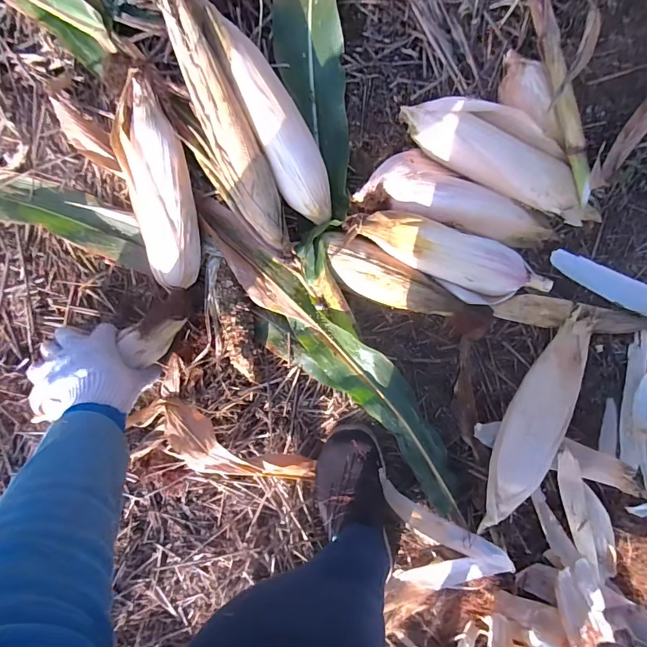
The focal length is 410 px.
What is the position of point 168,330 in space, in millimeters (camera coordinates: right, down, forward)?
(-190, 12, 522)

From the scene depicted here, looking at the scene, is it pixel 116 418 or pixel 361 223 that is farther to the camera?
pixel 361 223

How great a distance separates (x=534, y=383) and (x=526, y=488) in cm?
13.7

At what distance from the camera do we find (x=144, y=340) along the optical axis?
512mm

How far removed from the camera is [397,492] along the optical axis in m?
0.553

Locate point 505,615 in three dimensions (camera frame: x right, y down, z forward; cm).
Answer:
(25.8, 41.4, 52.9)

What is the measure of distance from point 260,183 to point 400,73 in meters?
0.222

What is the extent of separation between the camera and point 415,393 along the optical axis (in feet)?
1.843

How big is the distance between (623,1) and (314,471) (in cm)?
70.2

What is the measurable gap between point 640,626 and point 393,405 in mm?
353

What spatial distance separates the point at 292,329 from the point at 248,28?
0.355 m

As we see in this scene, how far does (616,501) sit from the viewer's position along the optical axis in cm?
53.8

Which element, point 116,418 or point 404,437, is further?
point 404,437

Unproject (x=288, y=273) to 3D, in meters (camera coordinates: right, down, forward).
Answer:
(-0.045, -0.062, 0.566)

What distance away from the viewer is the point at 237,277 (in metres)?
0.553

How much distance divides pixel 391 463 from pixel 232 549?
0.888ft

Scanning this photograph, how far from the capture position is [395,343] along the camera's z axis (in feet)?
1.852

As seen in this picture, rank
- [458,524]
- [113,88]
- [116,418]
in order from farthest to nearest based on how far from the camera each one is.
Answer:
[458,524] > [113,88] > [116,418]

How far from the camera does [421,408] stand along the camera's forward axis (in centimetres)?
56.2

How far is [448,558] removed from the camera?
564 millimetres

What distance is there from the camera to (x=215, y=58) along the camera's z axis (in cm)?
47.3

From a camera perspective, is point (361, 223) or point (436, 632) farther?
point (436, 632)

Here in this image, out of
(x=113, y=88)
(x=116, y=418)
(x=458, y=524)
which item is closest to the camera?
(x=116, y=418)
